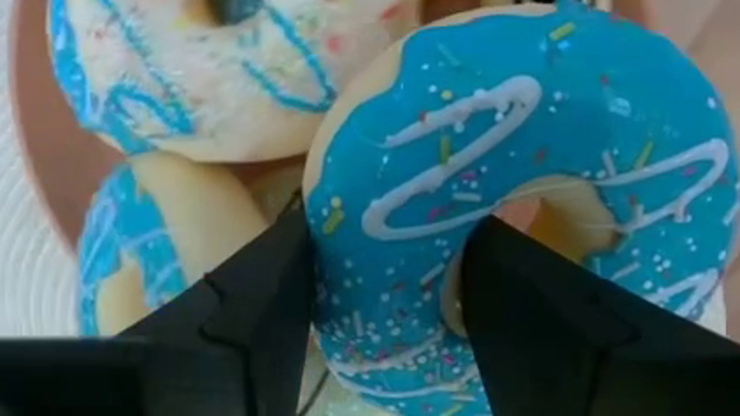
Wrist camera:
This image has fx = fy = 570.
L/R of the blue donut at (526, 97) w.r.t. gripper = right
